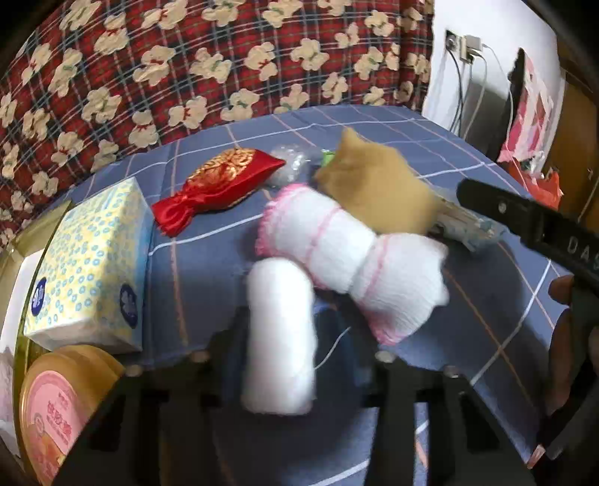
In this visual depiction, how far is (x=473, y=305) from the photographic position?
4.87 inches

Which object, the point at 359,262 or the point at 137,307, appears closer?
the point at 359,262

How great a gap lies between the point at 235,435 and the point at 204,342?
0.183ft

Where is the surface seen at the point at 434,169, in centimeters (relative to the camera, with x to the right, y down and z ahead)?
(18.7, -11.4, 24.3)

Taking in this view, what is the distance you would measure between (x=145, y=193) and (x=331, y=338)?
25.7cm

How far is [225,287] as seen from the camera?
14.2cm

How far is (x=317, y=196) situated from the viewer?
11.2cm

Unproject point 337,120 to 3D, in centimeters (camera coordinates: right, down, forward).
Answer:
(7.9, -23.8, 34.7)

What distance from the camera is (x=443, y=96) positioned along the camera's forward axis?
46.5cm

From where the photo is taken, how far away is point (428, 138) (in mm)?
312

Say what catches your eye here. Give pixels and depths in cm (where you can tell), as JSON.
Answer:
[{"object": "white rolled cloth", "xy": [279, 337], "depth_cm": 9.4}, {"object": "pink-trimmed white towel roll", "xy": [337, 262], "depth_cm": 10.0}, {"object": "gold tin", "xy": [23, 239]}, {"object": "round pink-lidded tub", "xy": [56, 411]}, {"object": "tissue box", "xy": [90, 262]}, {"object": "tan cloth", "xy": [378, 191], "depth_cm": 10.1}]

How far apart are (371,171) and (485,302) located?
13.3 centimetres

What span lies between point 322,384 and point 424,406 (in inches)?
2.39

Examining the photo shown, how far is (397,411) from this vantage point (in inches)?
1.87

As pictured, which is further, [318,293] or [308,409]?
[318,293]

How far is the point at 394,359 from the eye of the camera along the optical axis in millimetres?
72

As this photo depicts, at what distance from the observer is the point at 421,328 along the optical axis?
11.9 cm
